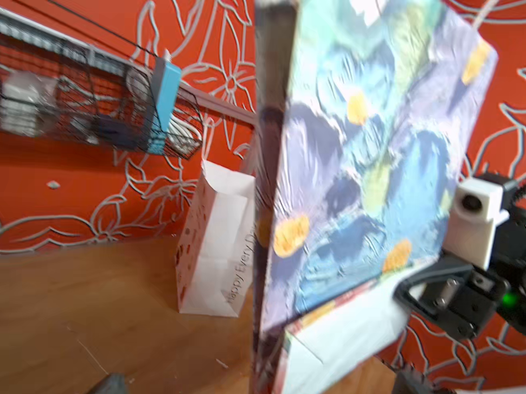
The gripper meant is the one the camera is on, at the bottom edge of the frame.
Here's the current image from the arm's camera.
> From fingertips to the bag @ (x=367, y=165), what's the distance?
~122 mm
